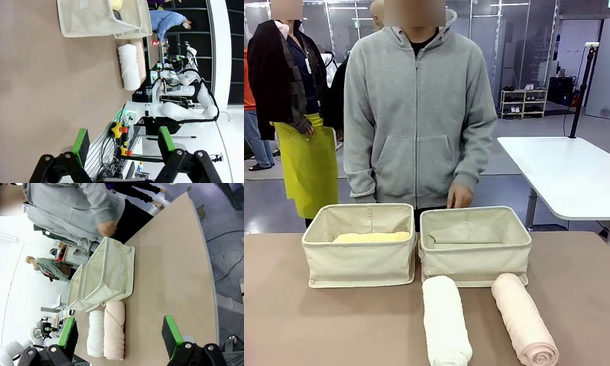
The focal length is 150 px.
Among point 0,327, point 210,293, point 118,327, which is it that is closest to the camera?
point 210,293

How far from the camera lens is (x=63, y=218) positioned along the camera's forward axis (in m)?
0.66

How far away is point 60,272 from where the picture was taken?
8.610 feet

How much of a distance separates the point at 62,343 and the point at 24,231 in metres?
6.17

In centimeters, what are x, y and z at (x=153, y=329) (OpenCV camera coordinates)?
(9.1, 15.9, 42.3)

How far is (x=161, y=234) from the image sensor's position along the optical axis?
505 millimetres

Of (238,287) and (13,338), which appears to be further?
(13,338)

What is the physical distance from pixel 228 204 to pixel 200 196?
1.345ft

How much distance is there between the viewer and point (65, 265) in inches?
108.00

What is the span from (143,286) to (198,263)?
0.22 m

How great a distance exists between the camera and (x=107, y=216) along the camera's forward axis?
0.61m

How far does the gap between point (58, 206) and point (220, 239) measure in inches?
49.97

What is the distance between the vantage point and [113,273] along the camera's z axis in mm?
550

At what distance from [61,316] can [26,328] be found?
208.7cm

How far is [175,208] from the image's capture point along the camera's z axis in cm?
47.0

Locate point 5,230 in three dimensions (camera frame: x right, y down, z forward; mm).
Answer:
(-4479, -1744, 4543)

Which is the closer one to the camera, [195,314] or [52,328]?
[195,314]

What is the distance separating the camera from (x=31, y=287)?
4.70 meters

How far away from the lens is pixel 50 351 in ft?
0.28

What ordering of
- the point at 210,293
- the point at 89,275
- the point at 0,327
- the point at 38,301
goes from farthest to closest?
the point at 38,301
the point at 0,327
the point at 89,275
the point at 210,293

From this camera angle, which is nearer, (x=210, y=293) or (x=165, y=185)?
(x=210, y=293)

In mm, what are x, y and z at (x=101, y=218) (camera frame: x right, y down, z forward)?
(-85, -230, 608)

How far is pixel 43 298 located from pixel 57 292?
57.2cm
